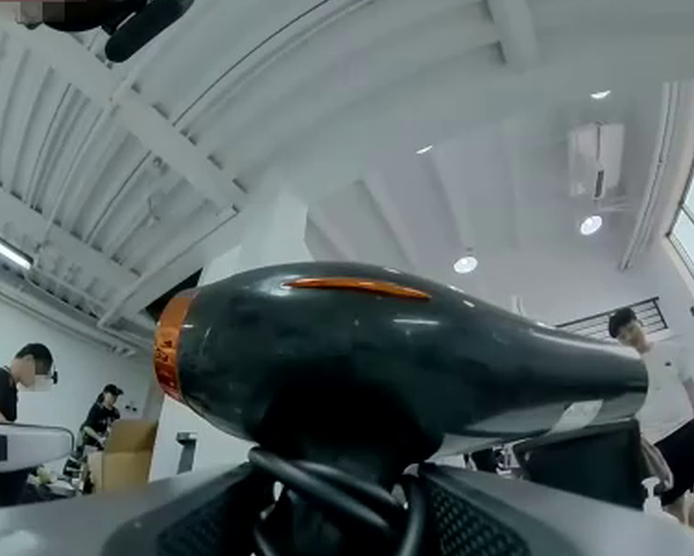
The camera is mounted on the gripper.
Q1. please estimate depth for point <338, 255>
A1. 6.94 meters

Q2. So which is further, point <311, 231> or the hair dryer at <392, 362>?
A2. point <311, 231>

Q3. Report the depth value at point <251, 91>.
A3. 1.40 meters

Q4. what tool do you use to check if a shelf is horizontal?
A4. A spirit level

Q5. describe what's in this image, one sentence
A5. A dark hair dryer with orange trim fills the middle of a wide-angle view, with its cord bunched below it and a few people in a white, high-ceilinged room behind.

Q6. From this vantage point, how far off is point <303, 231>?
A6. 1.57 meters

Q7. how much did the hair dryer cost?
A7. I can't tell its price from the photo.

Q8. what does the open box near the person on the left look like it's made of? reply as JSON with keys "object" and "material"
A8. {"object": "open box", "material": "cardboard"}

